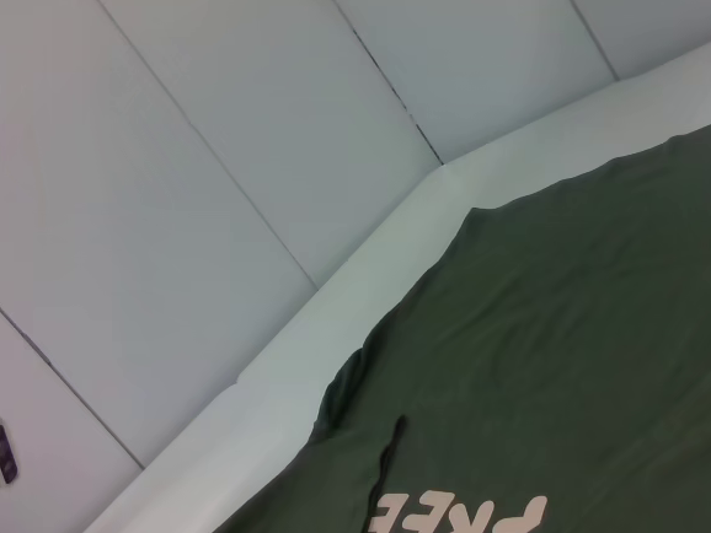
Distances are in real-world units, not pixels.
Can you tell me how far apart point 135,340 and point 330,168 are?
1.521ft

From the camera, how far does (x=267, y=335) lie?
1162mm

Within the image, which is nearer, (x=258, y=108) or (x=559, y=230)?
(x=559, y=230)

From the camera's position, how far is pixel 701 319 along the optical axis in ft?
1.547

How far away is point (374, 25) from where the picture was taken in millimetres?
1350

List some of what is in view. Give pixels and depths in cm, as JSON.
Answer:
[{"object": "white panelled wall", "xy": [202, 151], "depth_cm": 115.5}, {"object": "shirt", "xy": [570, 373], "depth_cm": 51.5}]

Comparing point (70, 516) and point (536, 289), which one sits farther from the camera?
point (70, 516)

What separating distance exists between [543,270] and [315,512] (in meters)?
0.304

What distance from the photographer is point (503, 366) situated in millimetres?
584

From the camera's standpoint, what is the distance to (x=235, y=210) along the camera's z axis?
3.853ft

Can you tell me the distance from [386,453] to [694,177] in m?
0.368

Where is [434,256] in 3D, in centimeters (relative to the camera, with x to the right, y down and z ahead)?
(10.4, -1.4, 97.3)

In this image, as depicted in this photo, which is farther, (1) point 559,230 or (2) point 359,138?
(2) point 359,138

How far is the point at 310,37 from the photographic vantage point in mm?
1328

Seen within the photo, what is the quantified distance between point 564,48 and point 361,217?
435 millimetres

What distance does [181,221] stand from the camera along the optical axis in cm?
111.4

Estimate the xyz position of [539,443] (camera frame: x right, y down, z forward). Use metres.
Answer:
(0.114, 0.111, 0.466)

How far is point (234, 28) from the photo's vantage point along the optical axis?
1.227 meters
